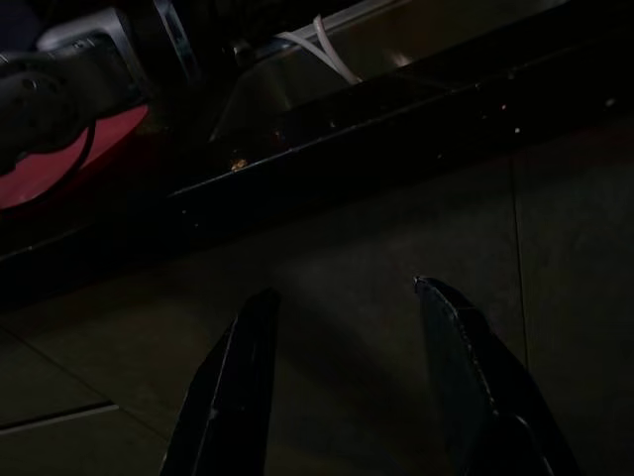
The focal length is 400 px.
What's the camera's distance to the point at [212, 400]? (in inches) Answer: 2.8 in
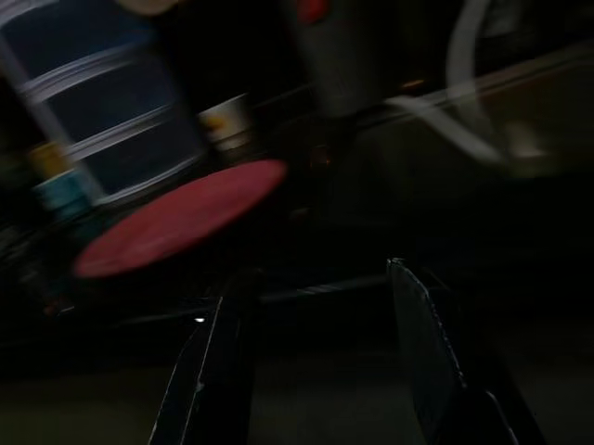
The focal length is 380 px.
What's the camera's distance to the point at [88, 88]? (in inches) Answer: 23.9 in
